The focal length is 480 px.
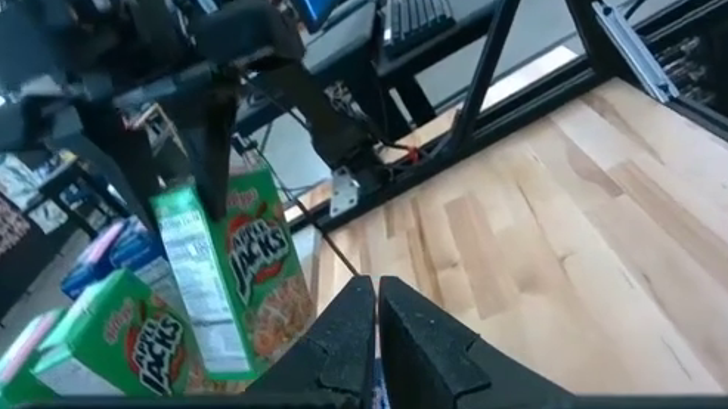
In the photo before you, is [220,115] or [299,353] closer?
[299,353]

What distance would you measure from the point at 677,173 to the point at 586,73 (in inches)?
9.59

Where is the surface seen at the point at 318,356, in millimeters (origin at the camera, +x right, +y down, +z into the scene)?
(-7, 22, 68)

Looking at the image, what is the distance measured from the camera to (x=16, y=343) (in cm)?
30.1

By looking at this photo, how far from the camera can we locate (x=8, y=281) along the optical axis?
189.03 inches

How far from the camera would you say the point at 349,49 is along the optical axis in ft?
3.375

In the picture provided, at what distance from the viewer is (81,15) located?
0.196 meters

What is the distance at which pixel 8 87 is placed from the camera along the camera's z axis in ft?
0.670

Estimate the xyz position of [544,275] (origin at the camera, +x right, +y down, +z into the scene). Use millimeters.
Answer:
(171, 68, 468)

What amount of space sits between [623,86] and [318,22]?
0.539 metres

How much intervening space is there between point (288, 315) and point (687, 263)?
322 millimetres

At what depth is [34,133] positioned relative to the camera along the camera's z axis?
257mm

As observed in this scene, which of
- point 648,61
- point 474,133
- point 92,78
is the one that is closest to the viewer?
point 92,78

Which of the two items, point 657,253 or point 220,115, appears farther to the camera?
point 657,253

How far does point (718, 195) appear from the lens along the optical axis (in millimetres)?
432

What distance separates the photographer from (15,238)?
4.985 metres

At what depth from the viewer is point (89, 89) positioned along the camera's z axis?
9.80 inches

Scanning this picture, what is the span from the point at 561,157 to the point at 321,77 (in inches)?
23.44

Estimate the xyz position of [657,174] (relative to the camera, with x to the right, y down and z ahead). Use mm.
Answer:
(287, -29, 487)

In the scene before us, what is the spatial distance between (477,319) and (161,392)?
29.9 centimetres

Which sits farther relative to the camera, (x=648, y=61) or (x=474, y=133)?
(x=474, y=133)

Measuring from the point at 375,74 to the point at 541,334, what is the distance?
2.486ft

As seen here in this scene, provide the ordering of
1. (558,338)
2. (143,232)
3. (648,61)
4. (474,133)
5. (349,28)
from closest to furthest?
(143,232)
(558,338)
(648,61)
(474,133)
(349,28)
